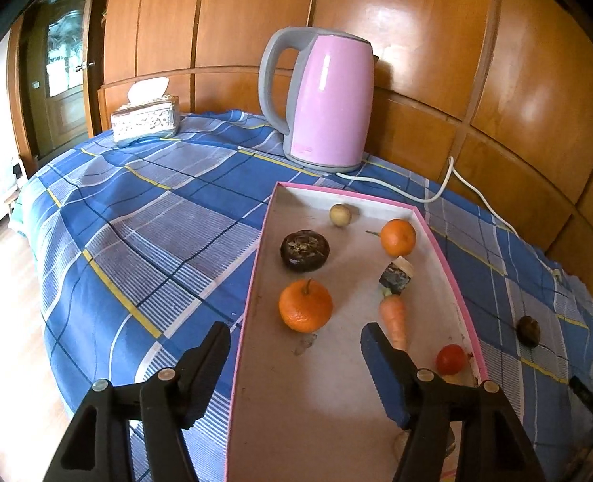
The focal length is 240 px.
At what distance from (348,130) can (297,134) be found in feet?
0.270

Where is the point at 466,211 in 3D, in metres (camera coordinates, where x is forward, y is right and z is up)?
(0.409, 0.348, 0.067)

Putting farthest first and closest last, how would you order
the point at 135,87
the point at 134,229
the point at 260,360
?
1. the point at 135,87
2. the point at 134,229
3. the point at 260,360

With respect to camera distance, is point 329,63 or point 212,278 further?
point 329,63

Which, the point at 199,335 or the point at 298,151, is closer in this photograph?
the point at 199,335

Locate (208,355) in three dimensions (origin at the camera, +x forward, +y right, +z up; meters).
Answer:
(0.080, -0.033, -0.043)

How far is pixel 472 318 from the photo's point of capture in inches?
8.44

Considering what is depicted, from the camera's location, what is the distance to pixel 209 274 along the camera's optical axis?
0.209 meters

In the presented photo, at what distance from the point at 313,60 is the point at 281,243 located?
282mm

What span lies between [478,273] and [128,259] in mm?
441

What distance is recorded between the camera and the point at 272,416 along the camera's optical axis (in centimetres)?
12.6

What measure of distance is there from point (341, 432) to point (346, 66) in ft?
1.393

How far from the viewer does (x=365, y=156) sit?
0.483 metres

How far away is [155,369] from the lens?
0.137 m

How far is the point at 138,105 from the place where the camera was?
0.432 m

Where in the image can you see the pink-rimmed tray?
(253,302)

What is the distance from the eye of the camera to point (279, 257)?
0.233 m

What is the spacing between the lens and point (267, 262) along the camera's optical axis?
0.225 m
